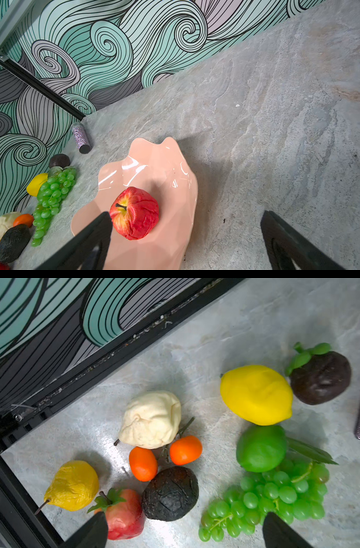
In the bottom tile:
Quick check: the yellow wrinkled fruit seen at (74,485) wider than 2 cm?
yes
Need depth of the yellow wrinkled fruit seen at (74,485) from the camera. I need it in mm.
about 208 mm
